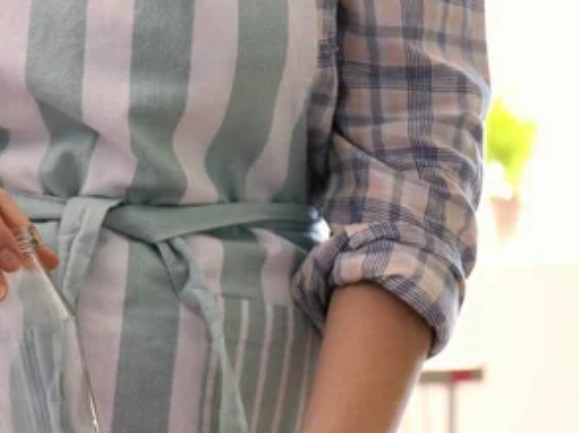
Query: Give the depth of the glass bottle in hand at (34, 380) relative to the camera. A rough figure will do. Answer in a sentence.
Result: Relative to the camera, the glass bottle in hand at (34, 380) sits at a depth of 169 centimeters.
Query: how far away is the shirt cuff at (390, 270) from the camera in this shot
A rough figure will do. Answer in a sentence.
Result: From the lens, the shirt cuff at (390, 270) is about 174 centimeters away.
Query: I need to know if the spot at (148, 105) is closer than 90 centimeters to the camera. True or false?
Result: False
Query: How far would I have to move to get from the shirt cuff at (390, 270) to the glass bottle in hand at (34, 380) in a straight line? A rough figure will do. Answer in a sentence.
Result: A straight line from the shirt cuff at (390, 270) to the glass bottle in hand at (34, 380) would be 27 centimeters long.
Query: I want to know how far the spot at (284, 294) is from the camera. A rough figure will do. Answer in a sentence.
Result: The spot at (284, 294) lies at roughly 182 centimeters from the camera.
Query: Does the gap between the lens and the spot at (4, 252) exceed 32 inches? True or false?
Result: True
